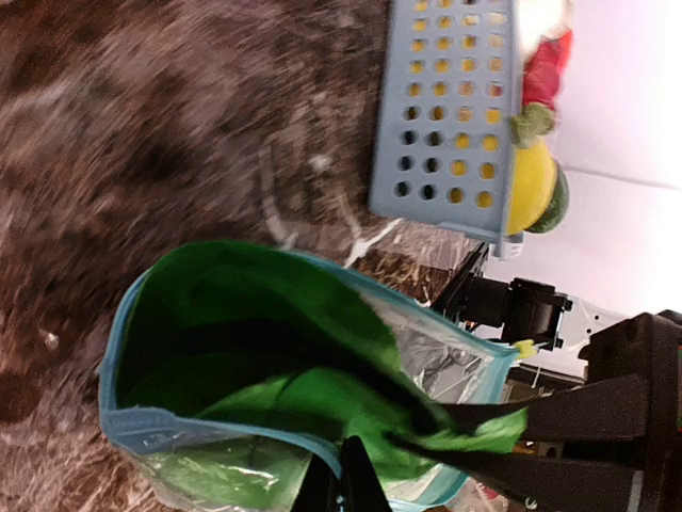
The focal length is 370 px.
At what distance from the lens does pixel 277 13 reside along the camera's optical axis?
0.127m

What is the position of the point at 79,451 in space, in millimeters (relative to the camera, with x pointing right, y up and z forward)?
(-84, -64, 89)

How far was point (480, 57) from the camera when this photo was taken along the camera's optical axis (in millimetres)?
165

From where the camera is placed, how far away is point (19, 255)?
7.1 cm

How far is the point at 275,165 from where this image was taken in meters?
0.147

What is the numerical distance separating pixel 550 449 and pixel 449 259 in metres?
0.333

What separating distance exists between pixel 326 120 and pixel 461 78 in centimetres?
7.9

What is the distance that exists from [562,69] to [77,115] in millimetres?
269

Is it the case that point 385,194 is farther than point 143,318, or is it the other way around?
point 385,194

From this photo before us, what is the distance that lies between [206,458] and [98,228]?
0.069 m

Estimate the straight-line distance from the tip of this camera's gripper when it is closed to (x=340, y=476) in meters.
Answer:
0.017

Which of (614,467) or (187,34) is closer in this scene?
(614,467)

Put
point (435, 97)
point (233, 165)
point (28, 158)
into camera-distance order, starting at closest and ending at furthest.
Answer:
point (28, 158)
point (233, 165)
point (435, 97)

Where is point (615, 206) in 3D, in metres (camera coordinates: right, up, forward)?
(0.487, 0.088, 0.493)

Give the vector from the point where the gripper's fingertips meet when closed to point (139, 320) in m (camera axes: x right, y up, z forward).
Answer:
(-0.057, 0.036, 0.001)

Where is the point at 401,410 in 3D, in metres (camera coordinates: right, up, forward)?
(0.020, -0.044, 0.099)

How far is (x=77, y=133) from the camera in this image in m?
0.078

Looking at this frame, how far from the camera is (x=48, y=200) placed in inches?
2.98

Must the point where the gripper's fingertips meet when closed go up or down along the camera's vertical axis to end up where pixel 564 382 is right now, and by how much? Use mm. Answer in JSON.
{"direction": "down", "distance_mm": 200}

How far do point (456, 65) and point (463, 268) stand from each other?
0.343 metres

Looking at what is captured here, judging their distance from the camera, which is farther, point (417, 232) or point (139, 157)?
point (417, 232)

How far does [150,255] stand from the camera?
10.7 centimetres

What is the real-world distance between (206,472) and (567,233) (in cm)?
66.9

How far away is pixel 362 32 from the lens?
0.180m

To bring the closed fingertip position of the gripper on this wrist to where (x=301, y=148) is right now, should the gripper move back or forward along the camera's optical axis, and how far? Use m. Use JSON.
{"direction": "forward", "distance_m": 0.066}

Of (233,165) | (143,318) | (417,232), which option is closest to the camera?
(143,318)

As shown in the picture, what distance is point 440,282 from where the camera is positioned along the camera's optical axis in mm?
396
